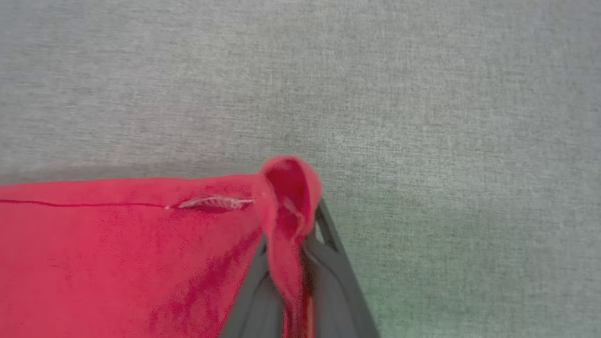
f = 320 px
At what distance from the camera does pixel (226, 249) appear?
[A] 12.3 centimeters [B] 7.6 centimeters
[A] 12.3 centimeters
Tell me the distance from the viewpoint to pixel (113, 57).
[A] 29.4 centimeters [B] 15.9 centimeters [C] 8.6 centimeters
[B] 15.9 centimeters
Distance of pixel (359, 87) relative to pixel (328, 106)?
1.9 centimeters.
